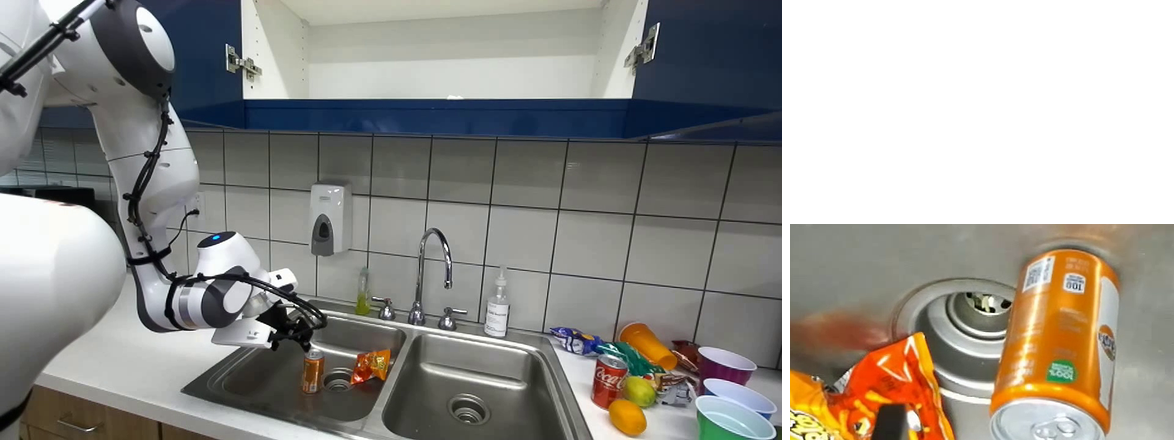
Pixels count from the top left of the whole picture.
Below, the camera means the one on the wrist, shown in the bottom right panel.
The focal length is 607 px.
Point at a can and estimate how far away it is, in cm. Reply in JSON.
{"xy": [1053, 333], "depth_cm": 29.0}
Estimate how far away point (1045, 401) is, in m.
0.27
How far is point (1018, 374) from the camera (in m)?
0.28
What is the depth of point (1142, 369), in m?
0.39
